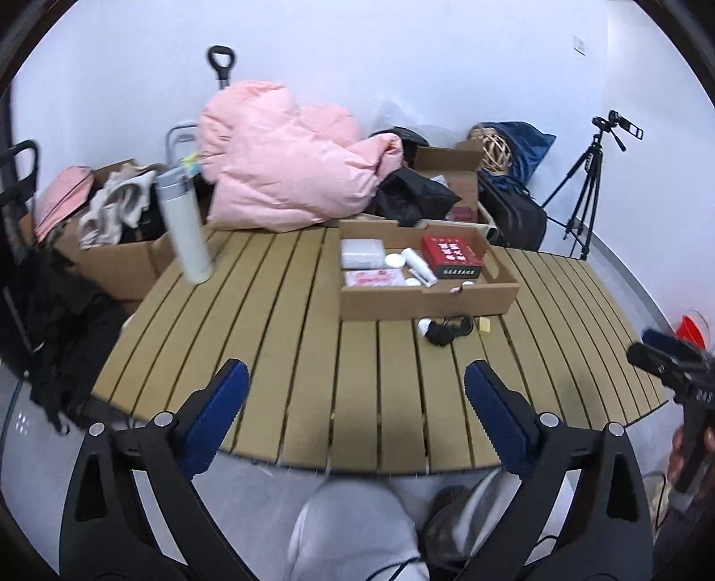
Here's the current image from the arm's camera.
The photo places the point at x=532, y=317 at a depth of 45.5 cm.
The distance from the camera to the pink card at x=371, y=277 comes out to 48.7 cm.
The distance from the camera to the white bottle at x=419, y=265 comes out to 51.3 cm.
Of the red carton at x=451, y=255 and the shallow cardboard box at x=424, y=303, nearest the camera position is the shallow cardboard box.
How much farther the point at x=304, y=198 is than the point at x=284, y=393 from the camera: 23.3 cm.
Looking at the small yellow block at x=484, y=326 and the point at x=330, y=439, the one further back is the small yellow block at x=484, y=326.
